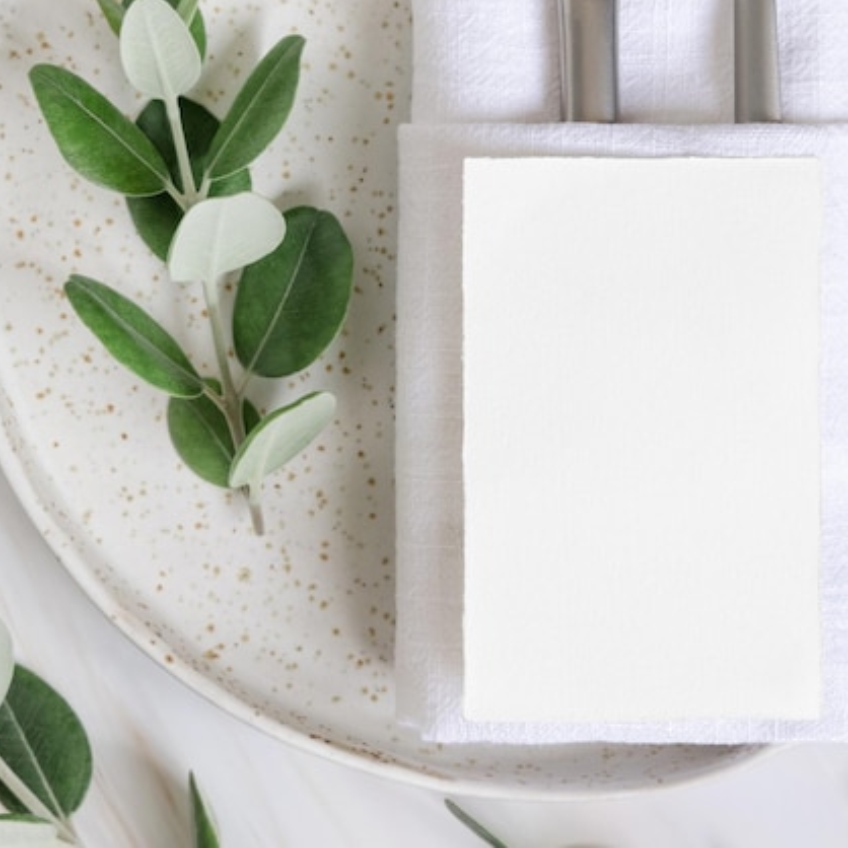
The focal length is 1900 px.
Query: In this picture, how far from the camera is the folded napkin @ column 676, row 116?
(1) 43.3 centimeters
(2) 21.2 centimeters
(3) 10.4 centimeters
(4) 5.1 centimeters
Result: 1
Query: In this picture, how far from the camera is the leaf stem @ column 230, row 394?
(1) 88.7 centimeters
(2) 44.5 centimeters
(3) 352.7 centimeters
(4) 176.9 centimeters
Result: 2
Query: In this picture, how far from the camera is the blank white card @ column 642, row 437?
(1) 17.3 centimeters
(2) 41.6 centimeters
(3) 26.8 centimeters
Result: 2
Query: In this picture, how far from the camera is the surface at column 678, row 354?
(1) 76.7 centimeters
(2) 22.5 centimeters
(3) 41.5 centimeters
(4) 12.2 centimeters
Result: 3
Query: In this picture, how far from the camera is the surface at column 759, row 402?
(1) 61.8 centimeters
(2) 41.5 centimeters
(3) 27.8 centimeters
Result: 2
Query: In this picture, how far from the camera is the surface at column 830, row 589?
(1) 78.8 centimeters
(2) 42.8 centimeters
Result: 2
